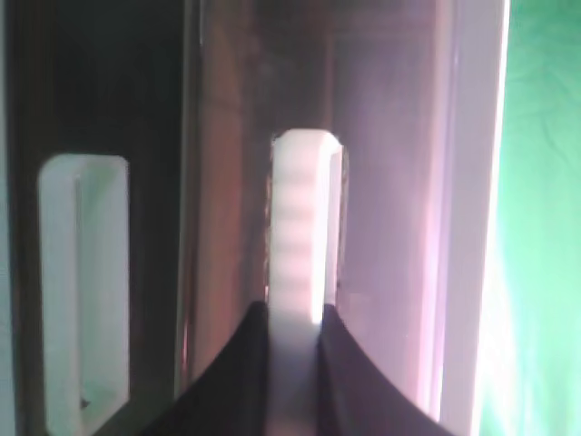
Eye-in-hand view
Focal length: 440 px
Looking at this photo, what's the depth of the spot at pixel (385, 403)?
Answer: 7.3 cm
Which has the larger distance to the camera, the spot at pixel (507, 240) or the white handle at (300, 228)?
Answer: the spot at pixel (507, 240)
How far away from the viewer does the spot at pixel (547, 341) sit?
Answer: 36.1 cm
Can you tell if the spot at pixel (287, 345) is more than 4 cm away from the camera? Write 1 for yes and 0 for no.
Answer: 1
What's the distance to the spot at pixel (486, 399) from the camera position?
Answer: 37.7 cm
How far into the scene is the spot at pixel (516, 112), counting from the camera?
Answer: 37.0 cm
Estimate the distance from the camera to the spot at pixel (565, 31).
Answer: 36.6 cm
